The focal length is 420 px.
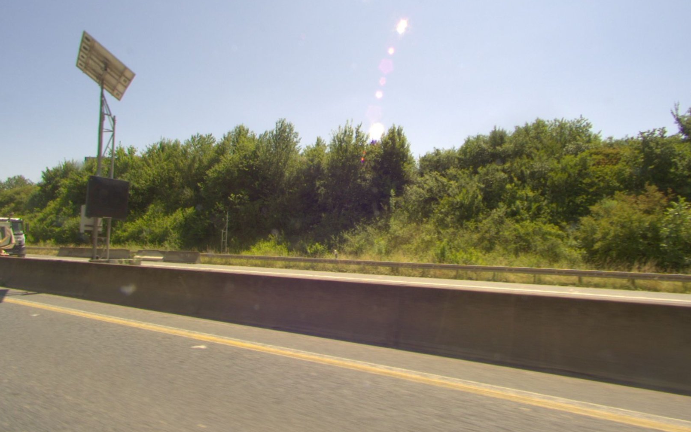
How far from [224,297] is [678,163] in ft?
94.9

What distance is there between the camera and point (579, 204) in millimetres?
27632

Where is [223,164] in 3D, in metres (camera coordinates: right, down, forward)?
(-12.34, -5.04, 42.74)

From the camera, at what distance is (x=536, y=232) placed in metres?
26.8

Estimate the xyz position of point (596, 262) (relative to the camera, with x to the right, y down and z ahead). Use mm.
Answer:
(14004, 2516, 23660)

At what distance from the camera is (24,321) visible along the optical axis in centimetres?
699

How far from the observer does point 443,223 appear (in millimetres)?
31630

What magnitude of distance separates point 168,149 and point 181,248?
18711 mm

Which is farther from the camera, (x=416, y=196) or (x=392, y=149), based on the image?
(x=392, y=149)

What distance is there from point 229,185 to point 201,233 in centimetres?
623

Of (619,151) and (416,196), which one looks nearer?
(619,151)

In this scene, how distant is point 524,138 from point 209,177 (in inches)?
1239

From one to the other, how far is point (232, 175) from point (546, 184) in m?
29.1

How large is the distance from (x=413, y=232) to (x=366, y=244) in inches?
145

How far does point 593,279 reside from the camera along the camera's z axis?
20779mm

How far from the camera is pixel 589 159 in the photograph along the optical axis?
1157 inches

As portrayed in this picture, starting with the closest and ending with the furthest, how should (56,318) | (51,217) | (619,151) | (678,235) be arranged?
(56,318), (678,235), (619,151), (51,217)

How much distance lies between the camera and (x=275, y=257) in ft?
98.7

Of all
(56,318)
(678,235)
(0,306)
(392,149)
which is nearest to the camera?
(56,318)

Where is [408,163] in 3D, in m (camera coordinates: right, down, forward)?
(5.90, -4.69, 39.89)

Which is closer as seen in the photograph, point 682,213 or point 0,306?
point 0,306

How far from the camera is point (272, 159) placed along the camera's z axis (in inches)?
1683

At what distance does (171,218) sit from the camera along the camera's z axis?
1799 inches
